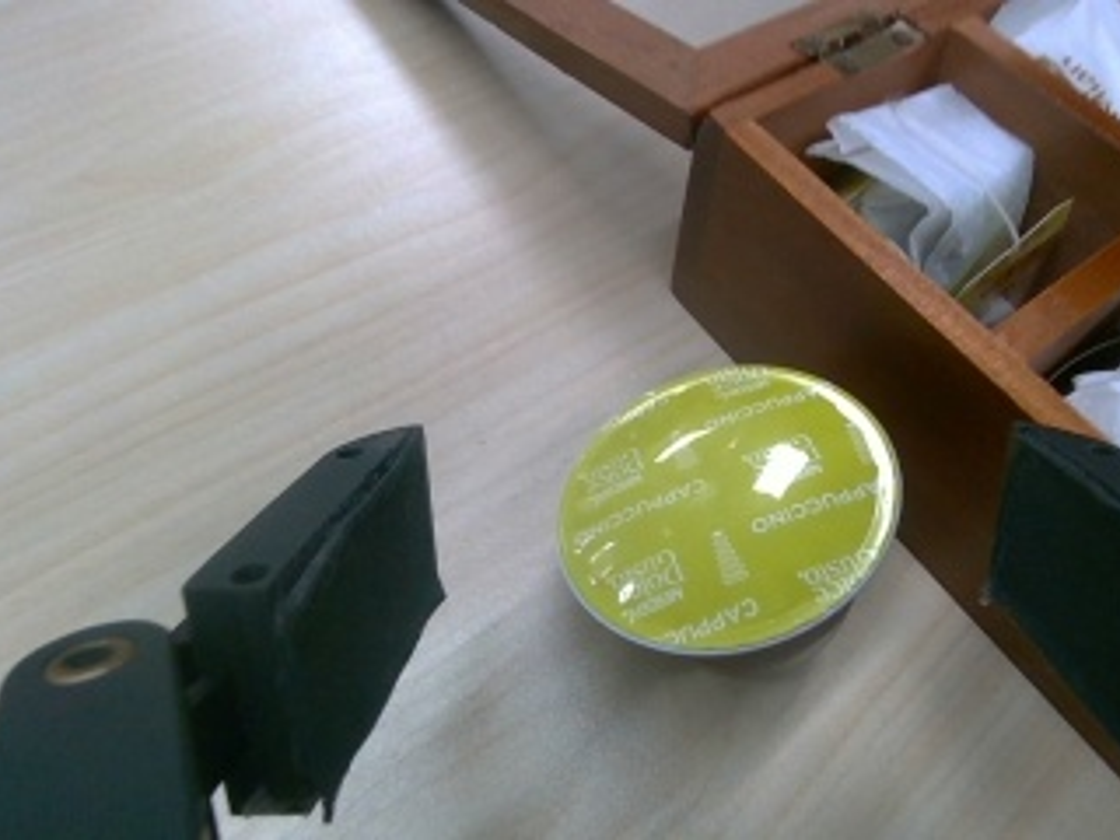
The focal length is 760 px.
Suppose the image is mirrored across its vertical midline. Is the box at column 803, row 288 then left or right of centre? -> left
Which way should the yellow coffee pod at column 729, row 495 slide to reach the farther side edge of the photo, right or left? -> left
